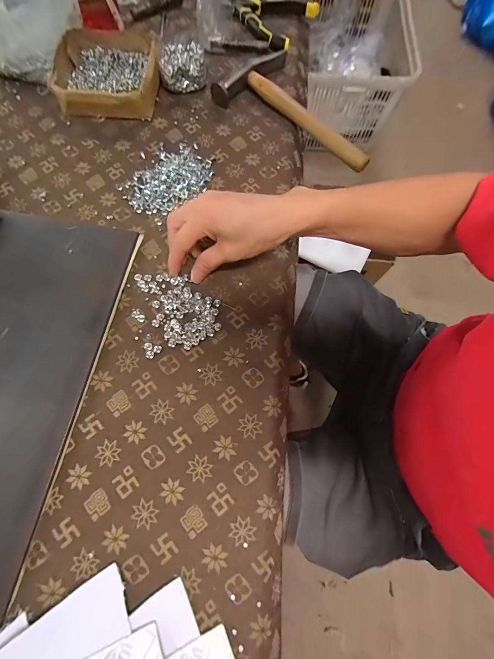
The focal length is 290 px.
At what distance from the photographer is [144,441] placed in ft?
0.976

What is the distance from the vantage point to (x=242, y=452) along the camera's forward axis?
0.294 metres

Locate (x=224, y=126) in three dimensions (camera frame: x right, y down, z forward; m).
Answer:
(-0.032, -0.296, 0.423)

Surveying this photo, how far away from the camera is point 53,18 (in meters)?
0.414

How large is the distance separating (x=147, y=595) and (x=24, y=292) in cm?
33.5

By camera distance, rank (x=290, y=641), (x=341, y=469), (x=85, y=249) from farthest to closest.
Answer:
(x=290, y=641), (x=341, y=469), (x=85, y=249)

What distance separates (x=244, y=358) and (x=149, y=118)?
0.379 meters

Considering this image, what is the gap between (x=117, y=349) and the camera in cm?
32.6

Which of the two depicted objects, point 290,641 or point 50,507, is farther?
point 290,641

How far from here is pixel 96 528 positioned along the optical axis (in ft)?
0.898

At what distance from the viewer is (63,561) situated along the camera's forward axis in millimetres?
265

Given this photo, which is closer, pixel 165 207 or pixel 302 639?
pixel 165 207

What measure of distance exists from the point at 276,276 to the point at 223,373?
134 mm

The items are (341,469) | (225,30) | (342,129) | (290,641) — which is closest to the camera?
(341,469)

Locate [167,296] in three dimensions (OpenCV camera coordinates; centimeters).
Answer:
(-9.4, -3.9, 34.5)

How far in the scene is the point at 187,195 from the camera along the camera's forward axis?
0.383m

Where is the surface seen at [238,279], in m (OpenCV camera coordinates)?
(-0.010, -0.061, 0.354)

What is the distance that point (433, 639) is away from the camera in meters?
0.822

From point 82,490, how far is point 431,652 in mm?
1143

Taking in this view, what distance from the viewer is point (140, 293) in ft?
1.138

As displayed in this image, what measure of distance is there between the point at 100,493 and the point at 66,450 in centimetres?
5.6

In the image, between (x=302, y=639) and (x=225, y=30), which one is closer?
(x=225, y=30)

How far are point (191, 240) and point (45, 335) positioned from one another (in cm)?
19.7
